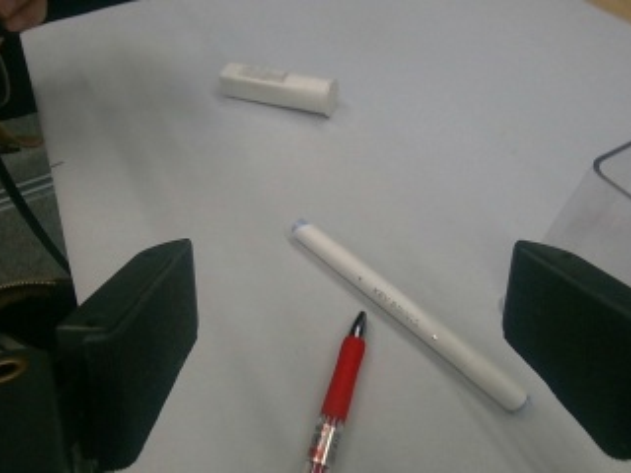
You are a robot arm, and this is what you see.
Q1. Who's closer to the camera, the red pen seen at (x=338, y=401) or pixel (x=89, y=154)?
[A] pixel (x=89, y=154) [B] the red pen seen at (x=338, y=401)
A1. [B]

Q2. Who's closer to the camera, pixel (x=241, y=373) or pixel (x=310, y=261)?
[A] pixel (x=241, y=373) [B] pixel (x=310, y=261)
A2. [A]

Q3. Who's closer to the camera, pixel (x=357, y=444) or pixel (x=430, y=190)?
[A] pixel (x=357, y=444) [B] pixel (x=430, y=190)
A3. [A]

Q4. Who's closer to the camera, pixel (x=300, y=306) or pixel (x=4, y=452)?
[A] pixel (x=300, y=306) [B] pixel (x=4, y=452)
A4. [B]

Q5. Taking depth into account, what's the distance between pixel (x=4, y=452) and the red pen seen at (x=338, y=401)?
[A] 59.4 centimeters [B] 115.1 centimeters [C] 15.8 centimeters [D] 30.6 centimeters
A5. [C]

